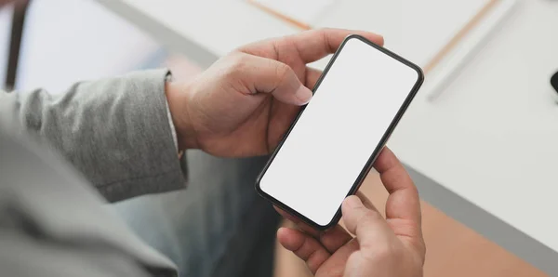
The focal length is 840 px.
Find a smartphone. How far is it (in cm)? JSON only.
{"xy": [339, 132], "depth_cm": 63.8}
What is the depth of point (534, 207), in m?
0.615
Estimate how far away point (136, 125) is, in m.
0.654
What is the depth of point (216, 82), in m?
0.648
